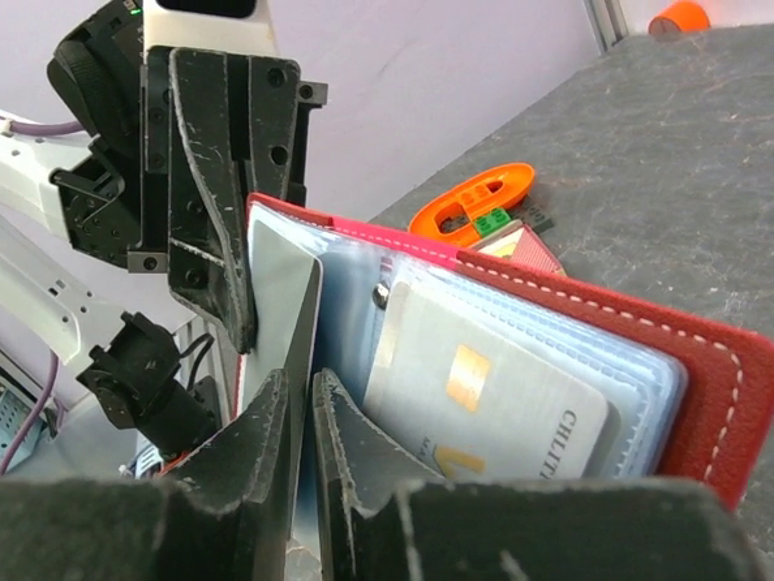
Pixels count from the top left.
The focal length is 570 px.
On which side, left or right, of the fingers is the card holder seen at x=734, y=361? Right.
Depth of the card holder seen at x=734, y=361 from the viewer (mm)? 81 mm.
